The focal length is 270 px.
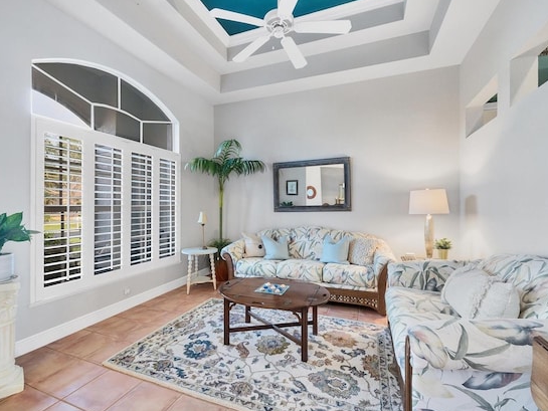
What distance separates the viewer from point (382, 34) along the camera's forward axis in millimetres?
3566

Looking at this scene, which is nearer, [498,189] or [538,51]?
[538,51]

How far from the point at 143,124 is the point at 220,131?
1.61 m

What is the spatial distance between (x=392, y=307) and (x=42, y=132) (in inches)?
135

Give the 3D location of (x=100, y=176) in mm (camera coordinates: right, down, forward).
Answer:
(-1981, -332, 2991)

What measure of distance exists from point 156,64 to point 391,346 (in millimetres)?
4297

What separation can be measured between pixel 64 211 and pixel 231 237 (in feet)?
8.95

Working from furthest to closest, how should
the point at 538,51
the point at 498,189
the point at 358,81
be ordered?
the point at 358,81 → the point at 498,189 → the point at 538,51

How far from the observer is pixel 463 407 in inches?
51.9

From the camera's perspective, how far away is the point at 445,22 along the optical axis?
9.45 ft

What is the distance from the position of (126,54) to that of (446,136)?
435cm

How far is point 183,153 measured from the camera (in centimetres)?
431

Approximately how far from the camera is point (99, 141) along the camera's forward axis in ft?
9.72

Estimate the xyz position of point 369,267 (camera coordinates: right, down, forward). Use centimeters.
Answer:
(118, 78, 343)

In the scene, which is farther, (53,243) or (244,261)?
(244,261)

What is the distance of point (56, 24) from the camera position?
2.52m

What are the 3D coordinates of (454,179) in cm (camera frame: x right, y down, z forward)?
(248, -36, 381)

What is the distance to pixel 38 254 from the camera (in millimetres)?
2393

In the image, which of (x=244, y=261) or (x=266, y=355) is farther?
(x=244, y=261)

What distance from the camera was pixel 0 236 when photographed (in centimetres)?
185

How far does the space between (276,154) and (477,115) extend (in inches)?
110

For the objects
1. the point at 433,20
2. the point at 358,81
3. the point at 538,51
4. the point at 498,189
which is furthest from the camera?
the point at 358,81

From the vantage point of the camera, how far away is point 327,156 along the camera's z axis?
4.38 metres
